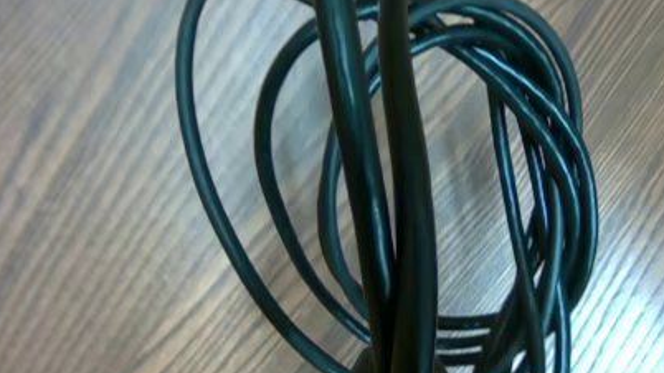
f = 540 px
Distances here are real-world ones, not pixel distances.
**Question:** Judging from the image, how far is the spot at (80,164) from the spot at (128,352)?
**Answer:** 103mm.

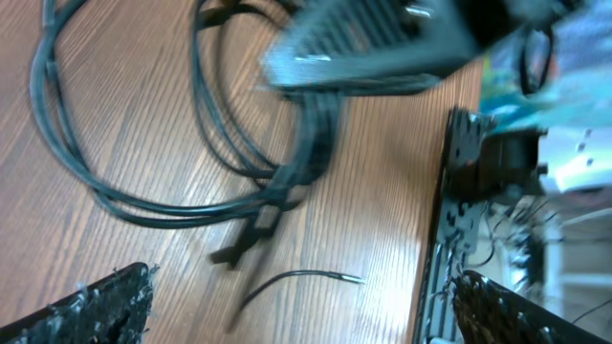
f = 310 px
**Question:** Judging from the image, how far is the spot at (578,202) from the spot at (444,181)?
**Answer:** 1305mm.

